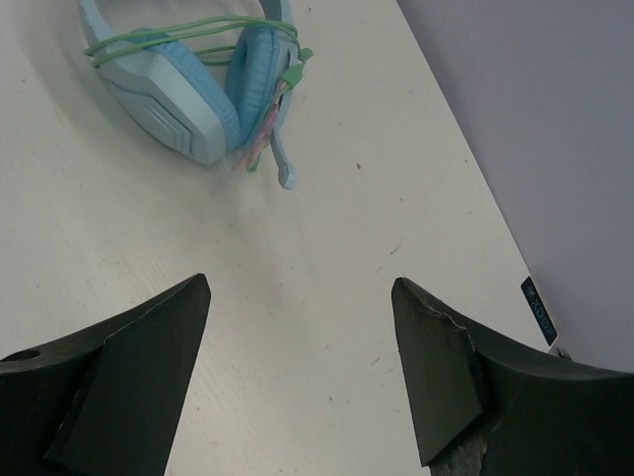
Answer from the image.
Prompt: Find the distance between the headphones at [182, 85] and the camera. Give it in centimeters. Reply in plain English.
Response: Seen from the camera, the headphones at [182, 85] lies at a depth of 29.9 cm.

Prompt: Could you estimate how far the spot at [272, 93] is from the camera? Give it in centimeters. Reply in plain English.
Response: From where the picture was taken, the spot at [272, 93] is about 34.7 cm away.

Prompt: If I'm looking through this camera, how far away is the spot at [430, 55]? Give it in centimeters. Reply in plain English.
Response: In this image, the depth of the spot at [430, 55] is roughly 59.8 cm.

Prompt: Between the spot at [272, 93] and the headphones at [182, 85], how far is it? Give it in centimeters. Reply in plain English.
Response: A string stretched from the headphones at [182, 85] to the spot at [272, 93] would measure 7.9 cm.

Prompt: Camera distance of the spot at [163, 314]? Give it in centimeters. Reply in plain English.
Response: The spot at [163, 314] sits 10.7 cm from the camera.

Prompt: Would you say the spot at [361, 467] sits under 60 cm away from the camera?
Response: Yes

